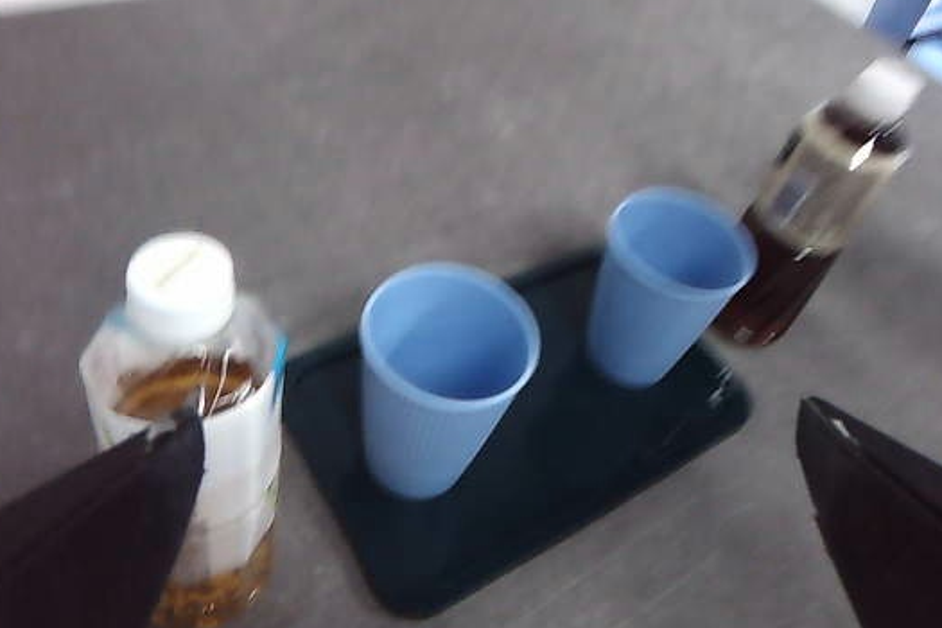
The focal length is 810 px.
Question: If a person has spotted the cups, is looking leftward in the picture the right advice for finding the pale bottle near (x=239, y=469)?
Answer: yes

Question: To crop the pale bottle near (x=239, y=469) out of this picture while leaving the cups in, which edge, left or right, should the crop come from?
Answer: left

